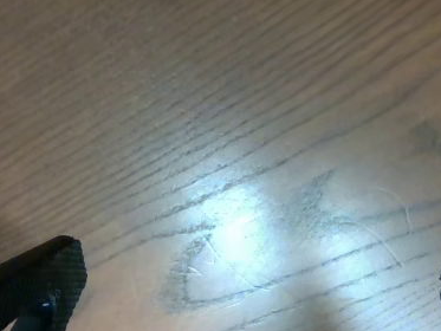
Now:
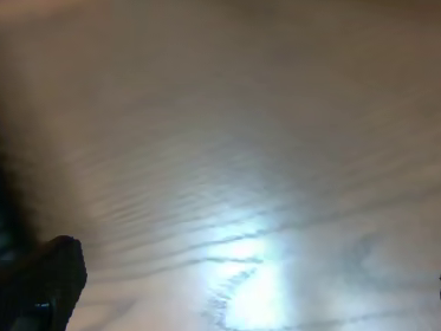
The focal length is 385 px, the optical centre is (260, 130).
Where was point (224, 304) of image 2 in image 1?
[184, 278]
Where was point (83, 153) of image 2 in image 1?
out of view
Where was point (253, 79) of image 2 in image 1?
[156, 26]
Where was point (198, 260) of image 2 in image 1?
[145, 240]
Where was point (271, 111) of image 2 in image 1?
[185, 59]
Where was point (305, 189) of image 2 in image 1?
[243, 140]
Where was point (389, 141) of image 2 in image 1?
[324, 68]
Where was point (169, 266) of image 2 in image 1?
[116, 252]
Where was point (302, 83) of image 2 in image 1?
[212, 20]
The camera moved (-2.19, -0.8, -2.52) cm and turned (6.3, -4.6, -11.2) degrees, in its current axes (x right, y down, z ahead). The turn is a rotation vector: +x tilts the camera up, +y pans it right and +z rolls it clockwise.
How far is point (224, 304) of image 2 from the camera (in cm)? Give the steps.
Match in image 1: (184, 278)
Lens distortion: small
Without the rotation = (184, 278) rotated by (-6.3, 4.6, 11.2) degrees = (180, 310)
Parallax in x = 180 - 224 = -44 px
Pixels from centre = 180 - 260 = -80 px
Depth = (focal length * move right - pixels from centre * move ahead) / parallax = (385 * (-2.19) - (-80) * (-2.52)) / (-44) = (-843.15 - 201.6) / (-44) = -1044.75 / (-44) = 23.7 cm
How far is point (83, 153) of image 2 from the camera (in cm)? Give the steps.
Match in image 1: out of view, so can't triangulate
Estimated depth ≈ 23.1 cm
